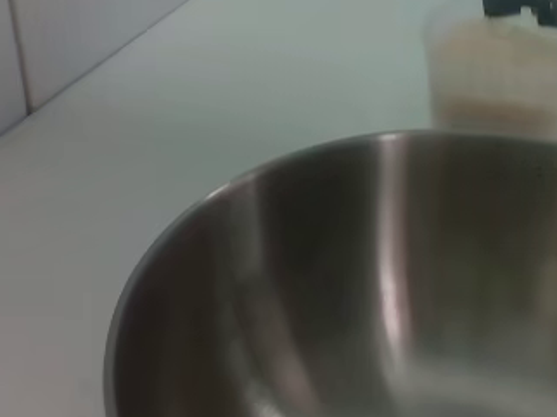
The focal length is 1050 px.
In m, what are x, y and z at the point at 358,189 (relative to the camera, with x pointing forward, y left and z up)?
(0.390, -0.030, 0.007)

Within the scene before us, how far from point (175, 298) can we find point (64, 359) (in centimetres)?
10.4

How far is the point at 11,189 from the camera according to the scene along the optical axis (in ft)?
1.676

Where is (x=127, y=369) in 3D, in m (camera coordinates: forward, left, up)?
(0.298, 0.042, -0.044)

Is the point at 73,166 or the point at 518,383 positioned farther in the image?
the point at 73,166

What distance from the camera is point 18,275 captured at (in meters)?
0.460

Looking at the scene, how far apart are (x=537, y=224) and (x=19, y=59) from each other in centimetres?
28.5

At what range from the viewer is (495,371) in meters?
0.398

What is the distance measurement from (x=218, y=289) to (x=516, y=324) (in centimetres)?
12.0

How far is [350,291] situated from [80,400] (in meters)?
0.108

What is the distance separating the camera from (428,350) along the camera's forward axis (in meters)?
0.401

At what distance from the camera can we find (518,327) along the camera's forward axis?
0.399 meters

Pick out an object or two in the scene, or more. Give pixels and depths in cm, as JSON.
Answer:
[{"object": "grain cup", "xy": [500, 68], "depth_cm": 47.0}, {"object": "bowl", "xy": [516, 353], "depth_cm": 39.9}, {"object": "table", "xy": [220, 57], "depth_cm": 61.6}]

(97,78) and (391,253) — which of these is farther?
(97,78)

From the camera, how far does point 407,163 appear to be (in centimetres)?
39.4

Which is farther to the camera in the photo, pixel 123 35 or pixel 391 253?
pixel 123 35

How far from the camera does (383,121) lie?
0.558 m

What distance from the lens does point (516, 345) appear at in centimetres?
39.9
